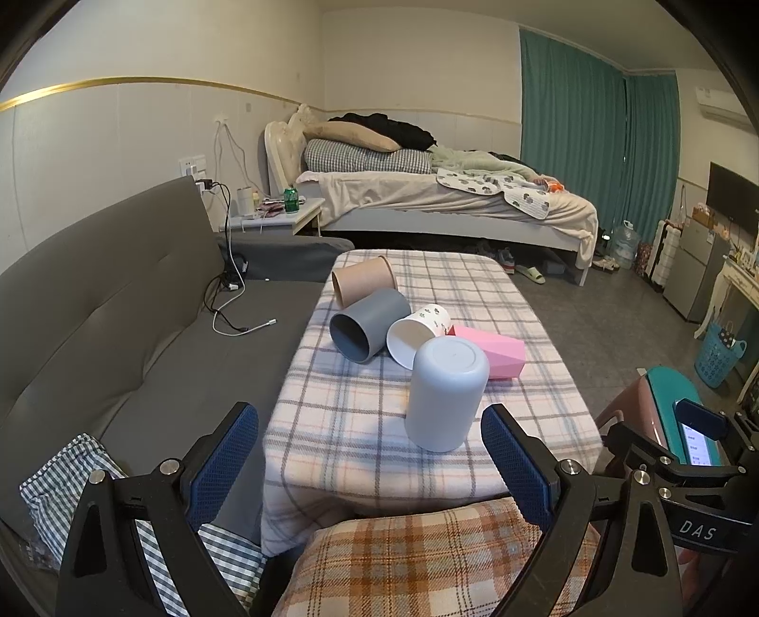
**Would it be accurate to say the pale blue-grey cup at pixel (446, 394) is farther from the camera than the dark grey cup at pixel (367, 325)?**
no

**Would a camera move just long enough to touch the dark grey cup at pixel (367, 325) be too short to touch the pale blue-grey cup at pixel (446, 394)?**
no

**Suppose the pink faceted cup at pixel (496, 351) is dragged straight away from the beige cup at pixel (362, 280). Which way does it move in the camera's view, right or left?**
right

